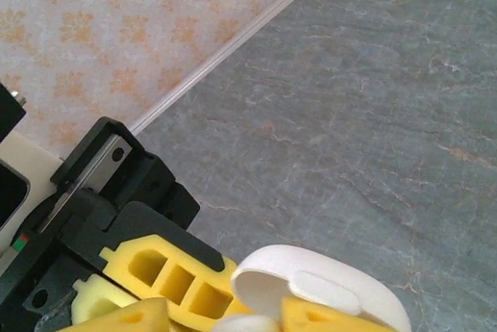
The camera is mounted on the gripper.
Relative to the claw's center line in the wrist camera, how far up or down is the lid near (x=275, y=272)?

1 centimeter up relative to the gripper axis.

